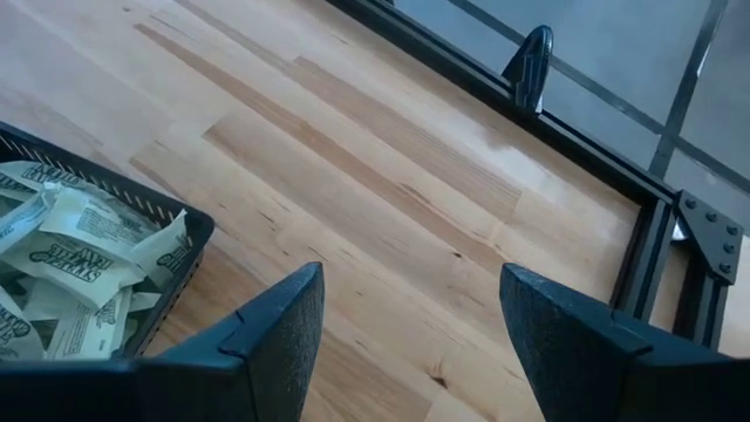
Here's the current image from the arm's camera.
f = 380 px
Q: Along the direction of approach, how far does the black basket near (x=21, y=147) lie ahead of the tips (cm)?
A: 11.0 cm
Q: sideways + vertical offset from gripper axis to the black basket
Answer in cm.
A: left by 21.0 cm, then up by 1.6 cm
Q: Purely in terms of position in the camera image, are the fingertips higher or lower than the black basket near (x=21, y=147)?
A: lower
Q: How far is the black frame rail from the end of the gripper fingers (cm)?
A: 32.0 cm
